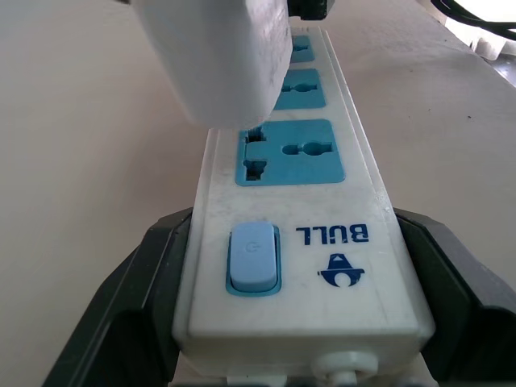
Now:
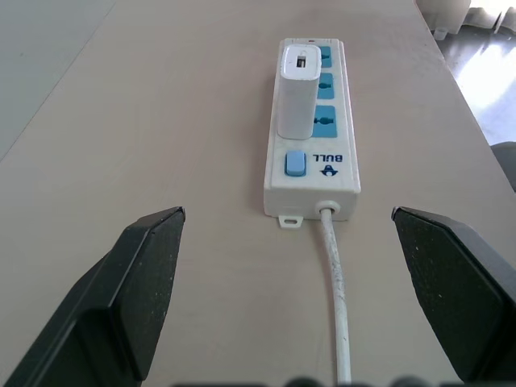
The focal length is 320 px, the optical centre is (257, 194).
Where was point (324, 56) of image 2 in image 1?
[300, 48]
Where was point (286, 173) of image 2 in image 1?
[232, 288]
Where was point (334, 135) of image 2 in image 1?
[340, 177]
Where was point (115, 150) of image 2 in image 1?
out of view
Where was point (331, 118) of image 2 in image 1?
[327, 143]
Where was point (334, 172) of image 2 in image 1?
[355, 275]
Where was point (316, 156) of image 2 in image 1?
[304, 230]
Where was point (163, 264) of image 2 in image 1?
on the gripper
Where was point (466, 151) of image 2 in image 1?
out of view
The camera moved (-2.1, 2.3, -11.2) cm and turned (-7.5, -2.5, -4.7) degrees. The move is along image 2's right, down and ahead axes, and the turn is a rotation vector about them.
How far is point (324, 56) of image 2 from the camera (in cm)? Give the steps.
Match in image 1: (300, 48)
Lens distortion: small
Corrected for the turn = (300, 48) rotated by (7.5, 2.5, 4.7) degrees = (333, -2)
Shift in y = -2 - 56 = -58 px
Pixels from centre = -2 - 194 = -196 px
Depth = (focal length × move down - pixels from centre × move ahead) / shift = (320 × 2.3 - (-196) × (-11.2)) / (-58) = (736 - 2195.2) / (-58) = -1459.2 / (-58) = 25.2 cm
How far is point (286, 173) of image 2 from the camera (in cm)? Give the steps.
Match in image 1: (232, 288)
Lens distortion: small
Corrected for the turn = (232, 288) rotated by (7.5, 2.5, 4.7) degrees = (241, 242)
Shift in y = 242 - 173 = 69 px
Pixels from centre = 242 - 194 = 48 px
Depth = (focal length × move down - pixels from centre × move ahead) / shift = (320 × 2.3 - 48 × (-11.2)) / 69 = (736 - (-537.6)) / 69 = 1273.6 / 69 = 18.5 cm
